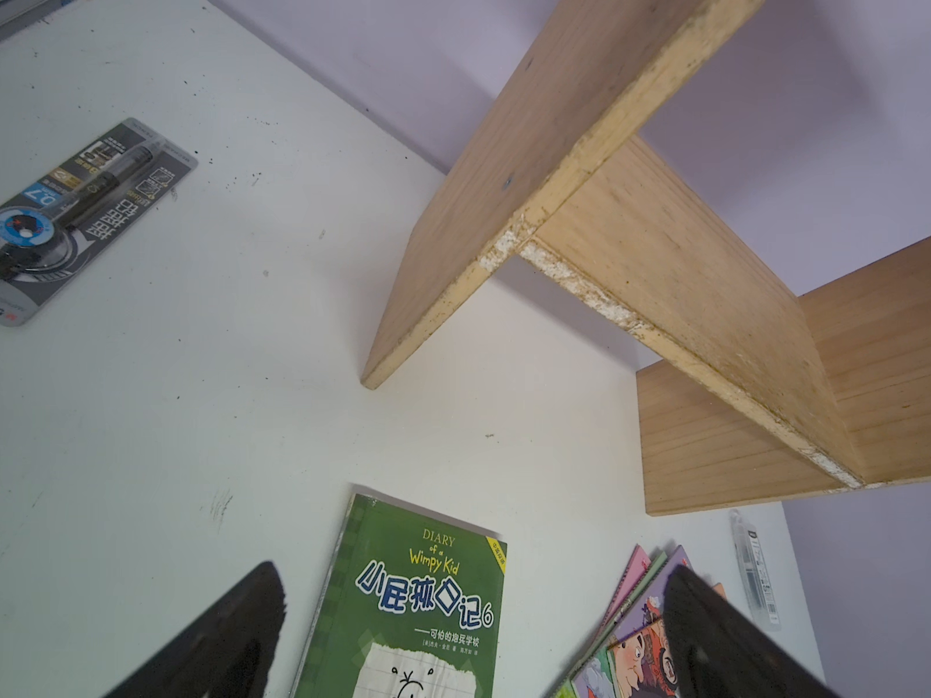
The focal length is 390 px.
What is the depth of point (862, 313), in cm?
39.4
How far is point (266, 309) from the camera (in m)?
0.328
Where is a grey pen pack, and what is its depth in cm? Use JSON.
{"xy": [18, 255], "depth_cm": 25.0}
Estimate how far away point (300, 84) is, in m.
0.447
